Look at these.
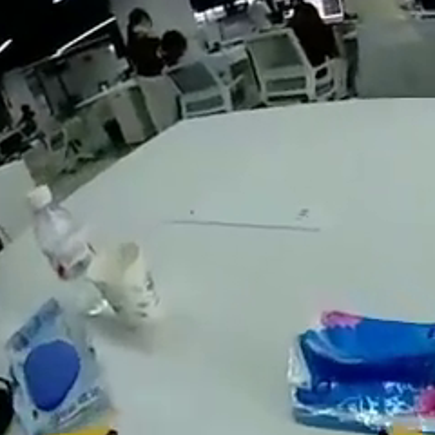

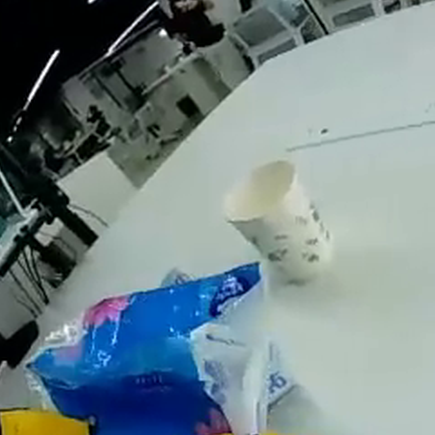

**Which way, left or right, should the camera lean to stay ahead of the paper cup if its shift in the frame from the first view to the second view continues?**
right

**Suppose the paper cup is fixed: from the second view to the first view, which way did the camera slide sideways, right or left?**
right

